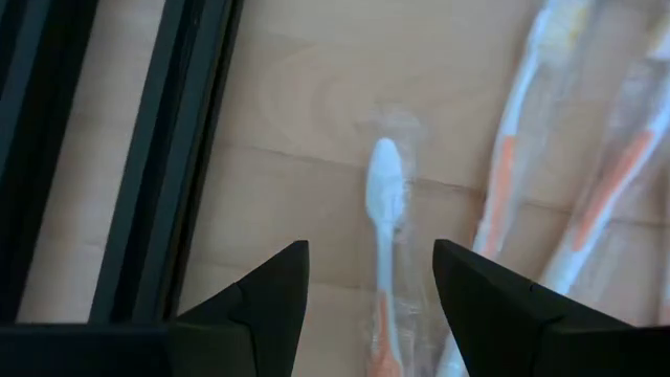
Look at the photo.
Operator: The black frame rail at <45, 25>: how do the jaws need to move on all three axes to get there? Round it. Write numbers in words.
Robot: Five inches to the left; three inches up; two inches forward
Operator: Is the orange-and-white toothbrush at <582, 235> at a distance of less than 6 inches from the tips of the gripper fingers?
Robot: Yes
